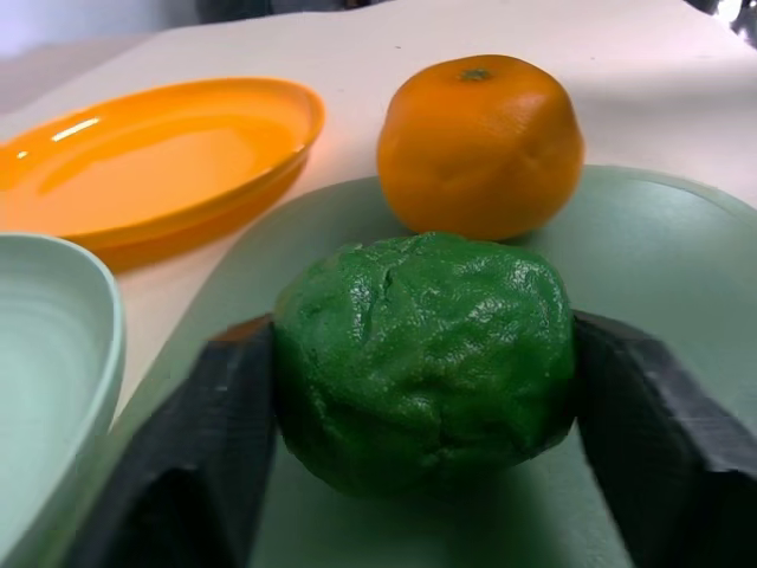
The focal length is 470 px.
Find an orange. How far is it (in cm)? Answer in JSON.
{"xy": [481, 142], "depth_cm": 14.2}
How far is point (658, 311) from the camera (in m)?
0.140
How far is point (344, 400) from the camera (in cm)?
7.8
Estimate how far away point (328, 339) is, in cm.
8.3
